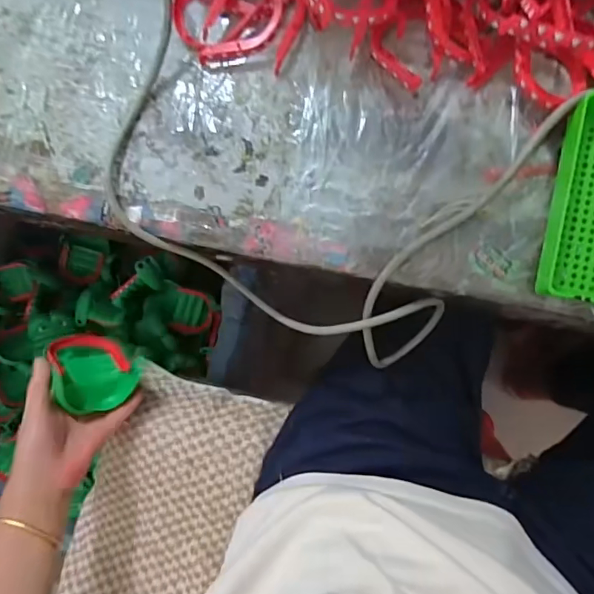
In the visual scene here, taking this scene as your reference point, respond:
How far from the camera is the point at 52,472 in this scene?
45.7cm

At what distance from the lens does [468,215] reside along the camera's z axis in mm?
372

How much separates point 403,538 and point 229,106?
372 mm

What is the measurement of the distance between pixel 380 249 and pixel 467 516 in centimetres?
21.9

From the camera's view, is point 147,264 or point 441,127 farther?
point 147,264

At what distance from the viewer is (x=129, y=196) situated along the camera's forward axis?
41.3cm

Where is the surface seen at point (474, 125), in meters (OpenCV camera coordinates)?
(0.145, -0.140, 0.387)

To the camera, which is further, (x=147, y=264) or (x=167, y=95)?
(x=147, y=264)

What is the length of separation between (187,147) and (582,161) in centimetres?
31.8

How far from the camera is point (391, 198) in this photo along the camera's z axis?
1.262 feet

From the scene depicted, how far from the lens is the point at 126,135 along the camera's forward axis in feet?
1.361

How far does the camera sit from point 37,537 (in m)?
0.407

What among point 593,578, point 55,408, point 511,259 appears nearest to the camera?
point 511,259

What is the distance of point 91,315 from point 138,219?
53.1cm

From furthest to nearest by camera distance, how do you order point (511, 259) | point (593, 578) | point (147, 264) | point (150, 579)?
point (147, 264) → point (150, 579) → point (593, 578) → point (511, 259)

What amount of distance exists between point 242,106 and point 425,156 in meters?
0.161

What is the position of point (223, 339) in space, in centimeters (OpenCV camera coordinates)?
(-10.6, 6.1, 68.0)

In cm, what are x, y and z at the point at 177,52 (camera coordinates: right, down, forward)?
(-10.7, -21.7, 42.3)

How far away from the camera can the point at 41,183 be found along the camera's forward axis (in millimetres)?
424

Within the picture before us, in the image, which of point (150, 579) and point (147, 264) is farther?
point (147, 264)

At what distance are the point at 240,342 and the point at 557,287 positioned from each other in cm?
42.9

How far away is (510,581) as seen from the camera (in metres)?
0.319

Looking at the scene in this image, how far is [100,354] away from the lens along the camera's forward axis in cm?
58.2
